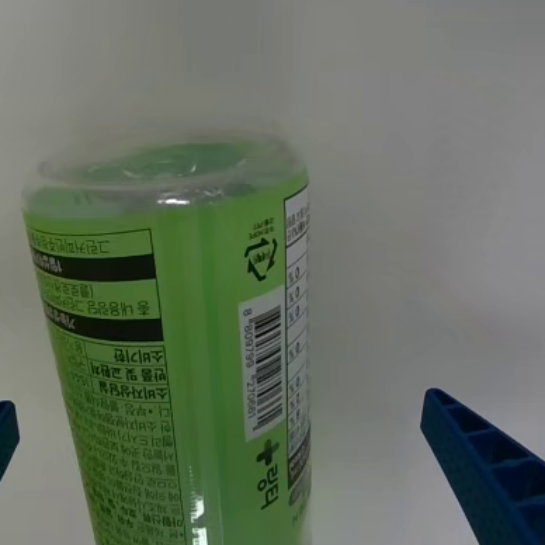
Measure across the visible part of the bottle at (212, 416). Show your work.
Actual size ≈ 5.8 cm
Opposite edges: (68, 418), (309, 416)
Apparent size = sqrt((309 - 68)^2 + (418 - 416)^2) = 241 px
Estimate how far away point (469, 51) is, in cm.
12.2
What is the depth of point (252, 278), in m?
0.106
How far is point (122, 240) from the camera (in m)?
0.098
